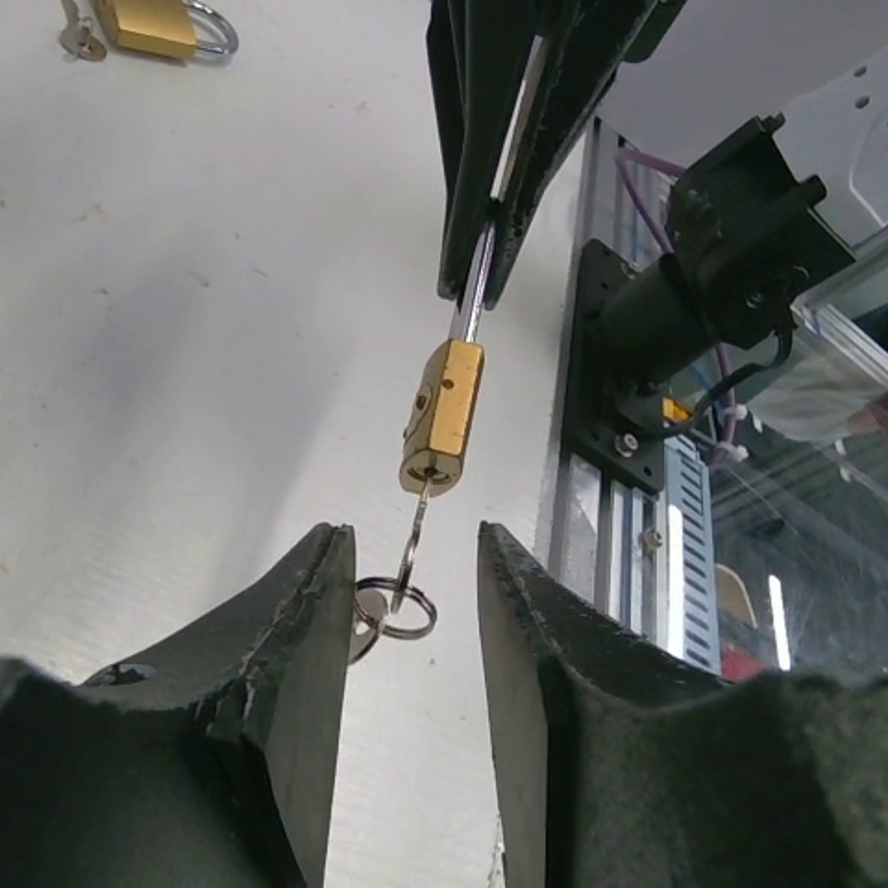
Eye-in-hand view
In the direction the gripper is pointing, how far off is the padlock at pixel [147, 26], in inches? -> Approximately 11.4 inches.
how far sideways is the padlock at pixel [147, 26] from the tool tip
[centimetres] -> 13.0 centimetres to the left, more or less.
